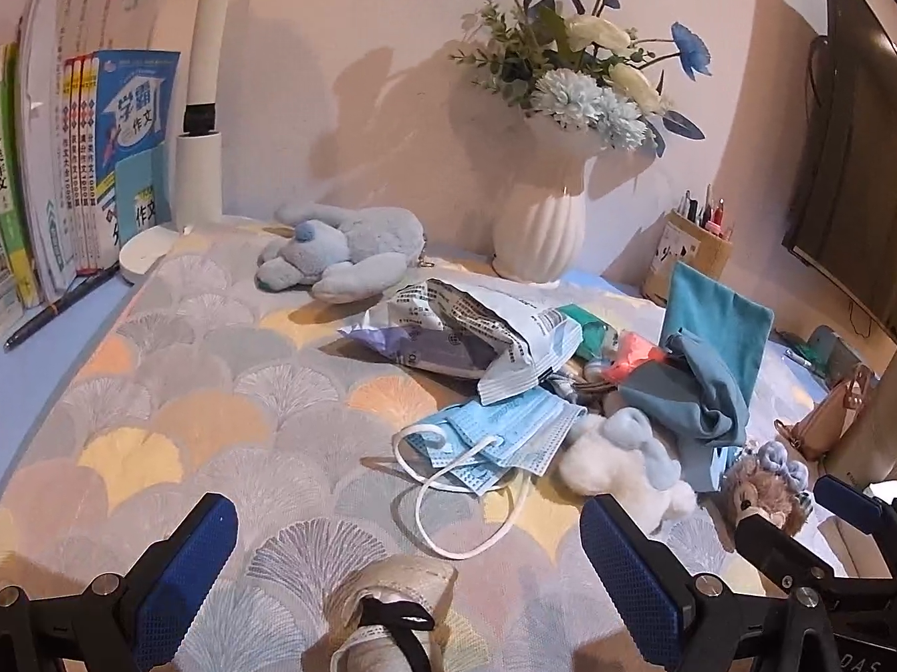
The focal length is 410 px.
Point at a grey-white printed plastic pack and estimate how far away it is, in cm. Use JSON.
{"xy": [449, 328], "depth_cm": 22.4}
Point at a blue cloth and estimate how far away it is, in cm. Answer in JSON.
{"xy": [702, 306], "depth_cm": 24.5}
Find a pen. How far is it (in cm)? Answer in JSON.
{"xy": [74, 294], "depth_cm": 26.1}
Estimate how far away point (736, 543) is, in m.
0.164
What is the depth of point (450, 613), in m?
0.135
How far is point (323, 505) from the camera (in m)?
0.165
